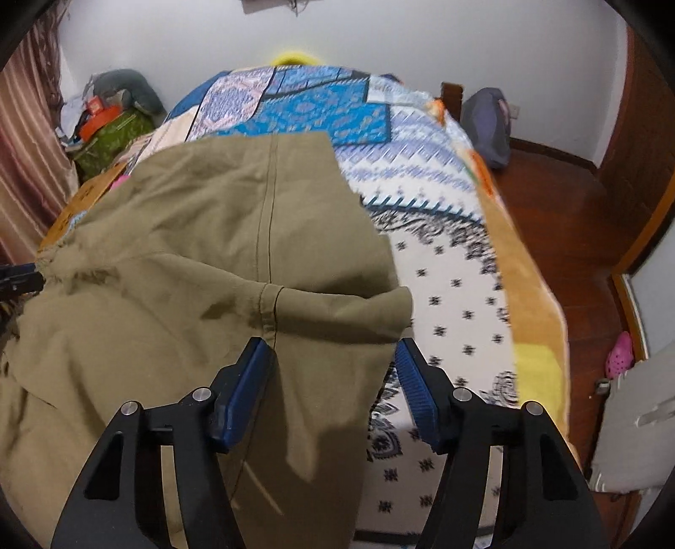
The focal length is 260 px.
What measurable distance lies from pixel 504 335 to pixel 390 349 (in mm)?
80

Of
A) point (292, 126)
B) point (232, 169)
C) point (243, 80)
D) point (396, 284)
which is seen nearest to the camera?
point (396, 284)

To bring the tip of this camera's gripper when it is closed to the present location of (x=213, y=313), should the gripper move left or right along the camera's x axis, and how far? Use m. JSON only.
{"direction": "left", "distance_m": 0.058}

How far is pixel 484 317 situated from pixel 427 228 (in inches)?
2.97

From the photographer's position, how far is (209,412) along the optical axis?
0.214 feet

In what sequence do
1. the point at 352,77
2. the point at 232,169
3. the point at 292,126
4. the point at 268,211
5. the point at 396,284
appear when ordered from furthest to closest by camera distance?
the point at 352,77 → the point at 292,126 → the point at 232,169 → the point at 268,211 → the point at 396,284

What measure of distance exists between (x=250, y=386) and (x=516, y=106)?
1.755 metres

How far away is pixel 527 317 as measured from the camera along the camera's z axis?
0.142m

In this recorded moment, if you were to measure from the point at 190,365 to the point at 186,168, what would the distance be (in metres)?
0.157

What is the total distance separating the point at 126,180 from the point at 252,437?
266mm

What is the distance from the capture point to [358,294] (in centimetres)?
11.9

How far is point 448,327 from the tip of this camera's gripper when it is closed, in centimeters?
6.8

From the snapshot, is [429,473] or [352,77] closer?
[429,473]

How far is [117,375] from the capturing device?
0.324 feet

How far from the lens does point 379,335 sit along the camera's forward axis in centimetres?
11.1

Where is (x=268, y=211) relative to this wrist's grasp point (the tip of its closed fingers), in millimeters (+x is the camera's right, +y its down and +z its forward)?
(-38, -78, 23)

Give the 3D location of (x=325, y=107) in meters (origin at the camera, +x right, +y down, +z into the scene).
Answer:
(-0.006, -0.257, 0.329)

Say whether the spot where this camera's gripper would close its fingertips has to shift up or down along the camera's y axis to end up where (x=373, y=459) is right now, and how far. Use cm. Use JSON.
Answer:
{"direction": "down", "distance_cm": 4.6}

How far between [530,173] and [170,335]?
1.659m

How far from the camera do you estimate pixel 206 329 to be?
118 millimetres

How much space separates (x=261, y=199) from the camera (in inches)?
6.51

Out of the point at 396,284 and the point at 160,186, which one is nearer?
the point at 396,284

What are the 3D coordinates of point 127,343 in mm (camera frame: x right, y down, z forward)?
(-114, 36, 111)

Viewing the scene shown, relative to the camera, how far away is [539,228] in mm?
848

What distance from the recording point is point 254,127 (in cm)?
32.0

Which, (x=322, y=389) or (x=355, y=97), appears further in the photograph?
(x=355, y=97)

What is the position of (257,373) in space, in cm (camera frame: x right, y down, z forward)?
(-2.7, 3.6, 9.2)
